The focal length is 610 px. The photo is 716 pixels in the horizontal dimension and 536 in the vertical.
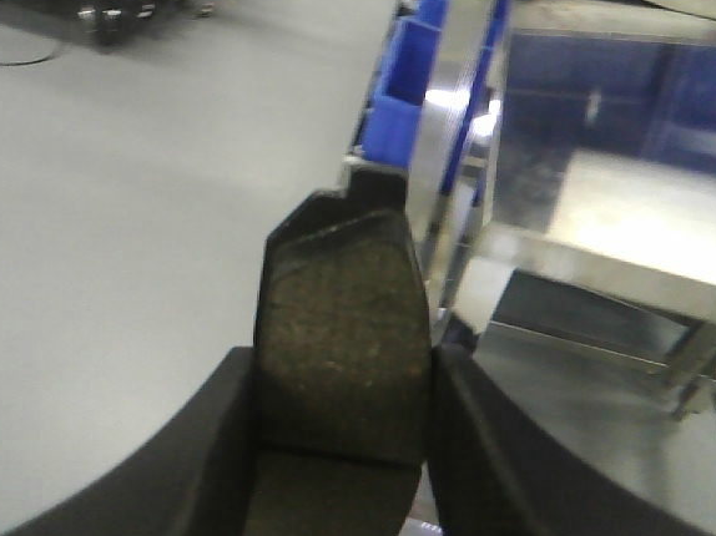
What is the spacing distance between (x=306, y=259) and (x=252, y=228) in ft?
4.849

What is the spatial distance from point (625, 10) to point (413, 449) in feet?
2.826

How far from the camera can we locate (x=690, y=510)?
4.012 ft

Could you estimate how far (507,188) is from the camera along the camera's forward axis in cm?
51.0

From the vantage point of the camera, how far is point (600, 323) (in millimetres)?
1462

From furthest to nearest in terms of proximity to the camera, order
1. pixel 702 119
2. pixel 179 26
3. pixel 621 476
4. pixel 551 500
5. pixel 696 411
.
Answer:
pixel 179 26, pixel 696 411, pixel 621 476, pixel 702 119, pixel 551 500

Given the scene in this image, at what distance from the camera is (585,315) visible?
147.2 cm

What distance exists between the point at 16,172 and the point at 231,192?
1.804 ft

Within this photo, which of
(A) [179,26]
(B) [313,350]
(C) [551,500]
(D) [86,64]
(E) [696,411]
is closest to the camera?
(C) [551,500]

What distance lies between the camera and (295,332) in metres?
0.114

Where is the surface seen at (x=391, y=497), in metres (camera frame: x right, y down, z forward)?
(0.006, 0.043, 0.119)

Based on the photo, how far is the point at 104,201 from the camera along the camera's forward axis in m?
1.554

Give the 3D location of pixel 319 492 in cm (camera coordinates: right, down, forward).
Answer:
(-0.7, 4.2, 11.8)

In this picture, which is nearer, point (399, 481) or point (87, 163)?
point (399, 481)

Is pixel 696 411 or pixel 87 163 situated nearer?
pixel 696 411

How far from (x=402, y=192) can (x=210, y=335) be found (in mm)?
1254

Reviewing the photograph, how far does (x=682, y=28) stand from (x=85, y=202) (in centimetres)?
135.0

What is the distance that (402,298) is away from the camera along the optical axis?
4.50 inches

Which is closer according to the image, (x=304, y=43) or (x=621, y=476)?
(x=621, y=476)

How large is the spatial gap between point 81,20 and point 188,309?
51.86 inches

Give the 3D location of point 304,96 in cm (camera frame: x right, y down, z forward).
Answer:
(-17.7, -57.1, 201.3)

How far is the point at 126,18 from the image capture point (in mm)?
2034

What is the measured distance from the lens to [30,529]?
65 mm
